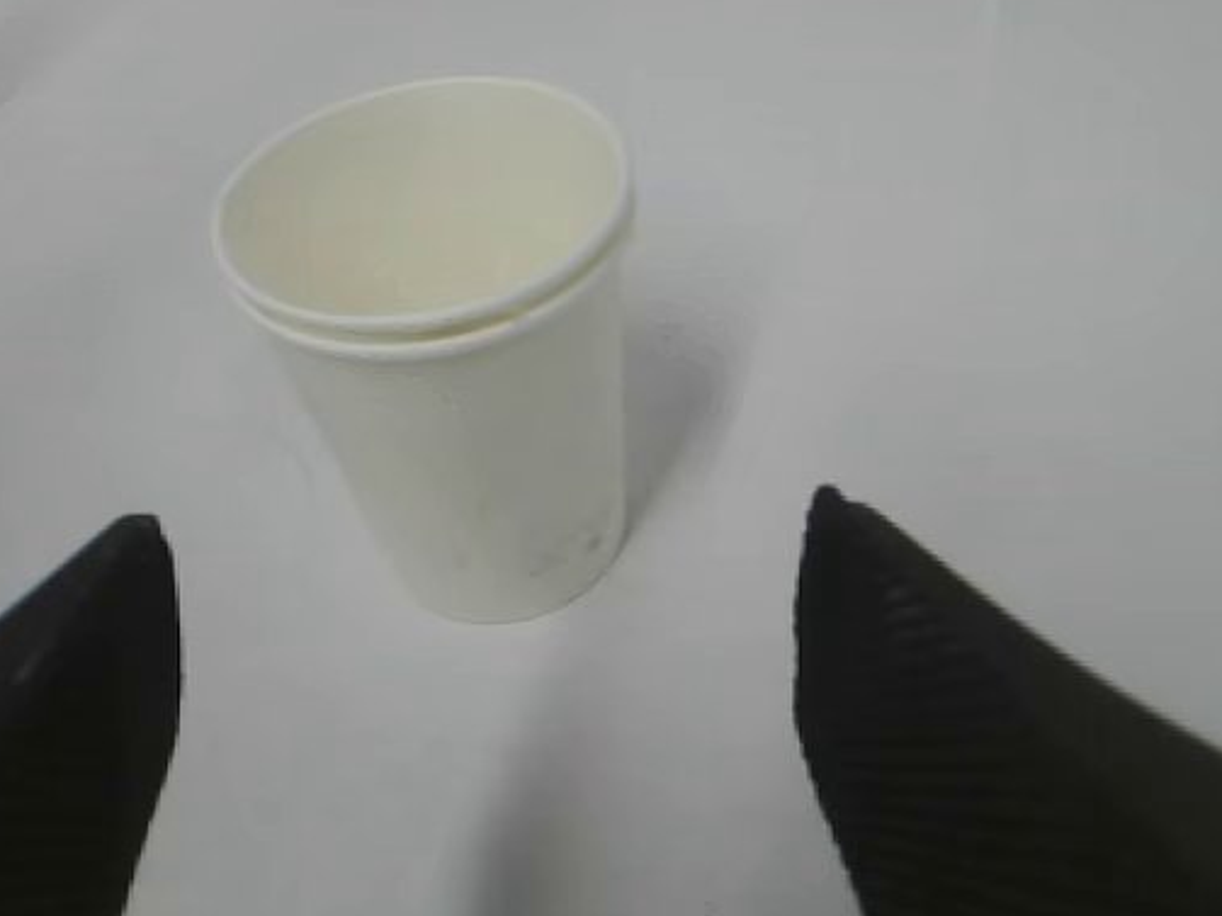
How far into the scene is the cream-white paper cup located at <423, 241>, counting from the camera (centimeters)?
24.0 cm
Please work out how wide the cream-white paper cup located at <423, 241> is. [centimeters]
6.0 cm
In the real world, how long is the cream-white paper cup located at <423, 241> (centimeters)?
10.3 cm
